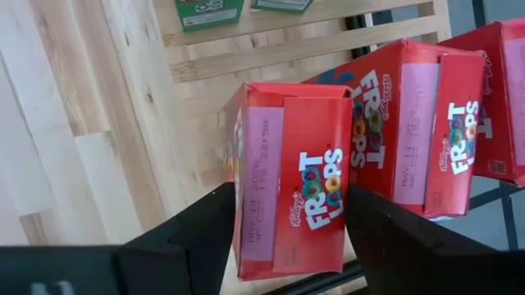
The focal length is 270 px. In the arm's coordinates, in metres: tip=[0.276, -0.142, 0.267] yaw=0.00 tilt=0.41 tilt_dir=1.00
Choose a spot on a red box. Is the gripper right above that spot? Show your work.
Red box: pixel (498, 39)
Going straight down, the gripper lands at: (290, 194)
Error right in the picture ≈ 0.087 m
Error up in the picture ≈ 0.065 m
Picture right, in the arm's axes = (cos(yaw), sin(yaw)) = (cos(0.00), sin(0.00)) = (1.000, 0.000)
Picture up, in the arm's axes = (-sin(yaw), cos(yaw)) = (0.000, 1.000)
Move = error right × picture right + error up × picture up = 0.087 × (1.000, 0.000) + 0.065 × (0.000, 1.000) = (0.087, 0.065) m
New position = tip + move = (0.276, -0.142) + (0.087, 0.065) = (0.363, -0.077) m
Length of the move = √(0.087² + 0.065²) = 0.109 m
Lined up (within 0.02 m)? 0.109 ≥ 0.02, so no
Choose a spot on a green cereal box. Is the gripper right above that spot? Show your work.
Green cereal box: pixel (203, 13)
Going straight down, the gripper lands at: (290, 194)
Error right in the picture ≈ -0.035 m
Error up in the picture ≈ 0.101 m
Picture right, in the arm's axes = (cos(yaw), sin(yaw)) = (cos(0.00), sin(0.00)) = (1.000, 0.000)
Picture up, in the arm's axes = (-sin(yaw), cos(yaw)) = (0.000, 1.000)
Move = error right × picture right + error up × picture up = -0.035 × (1.000, 0.000) + 0.101 × (0.000, 1.000) = (-0.035, 0.101) m
New position = tip + move = (0.276, -0.142) + (-0.035, 0.101) = (0.241, -0.041) m
Length of the move = √((-0.035)² + 0.101²) = 0.107 m
Lined up (within 0.02 m)? 0.107 ≥ 0.02, so no
